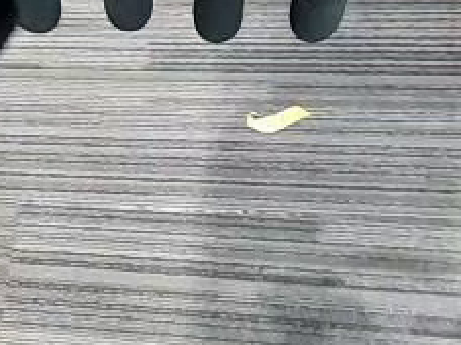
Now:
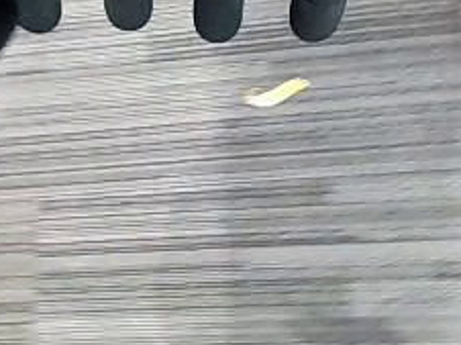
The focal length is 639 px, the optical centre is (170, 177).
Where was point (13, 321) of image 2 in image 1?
out of view
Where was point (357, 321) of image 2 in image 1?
out of view
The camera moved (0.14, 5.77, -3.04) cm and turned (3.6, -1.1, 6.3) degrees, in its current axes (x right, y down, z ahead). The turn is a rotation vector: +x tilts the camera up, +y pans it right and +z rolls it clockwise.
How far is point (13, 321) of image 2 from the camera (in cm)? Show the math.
Match in image 1: out of view, so can't triangulate
Depth ≈ 64.9 cm
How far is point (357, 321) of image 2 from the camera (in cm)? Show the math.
Match in image 1: out of view, so can't triangulate
Depth ≈ 59.5 cm
